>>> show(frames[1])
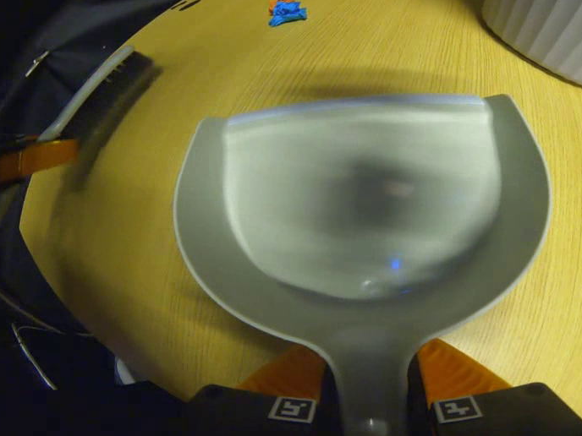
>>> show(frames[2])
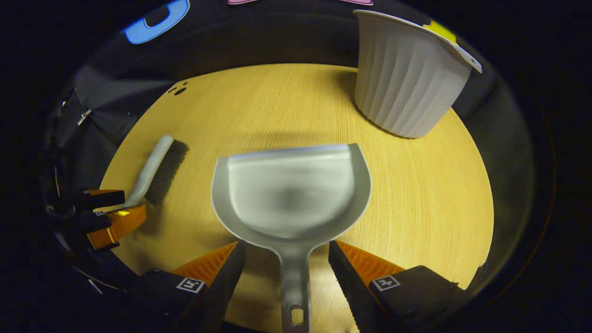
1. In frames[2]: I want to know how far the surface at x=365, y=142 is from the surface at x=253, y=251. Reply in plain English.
approx 23.3 cm
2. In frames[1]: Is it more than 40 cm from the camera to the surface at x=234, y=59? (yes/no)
No
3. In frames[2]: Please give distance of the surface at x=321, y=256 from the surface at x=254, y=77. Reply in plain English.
Around 41.9 cm, point to point.
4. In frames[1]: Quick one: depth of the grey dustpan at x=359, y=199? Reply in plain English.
I'd estimate 15.5 cm.
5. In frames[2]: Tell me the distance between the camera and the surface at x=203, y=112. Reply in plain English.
About 28.6 cm.
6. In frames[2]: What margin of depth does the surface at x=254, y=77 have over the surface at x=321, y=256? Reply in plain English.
It's 17.4 cm deeper.
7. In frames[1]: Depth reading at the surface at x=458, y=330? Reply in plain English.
Approximately 11.8 cm.
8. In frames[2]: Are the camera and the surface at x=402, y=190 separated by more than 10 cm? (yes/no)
Yes
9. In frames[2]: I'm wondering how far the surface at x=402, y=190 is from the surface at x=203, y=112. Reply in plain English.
My estimate is 39.0 cm.
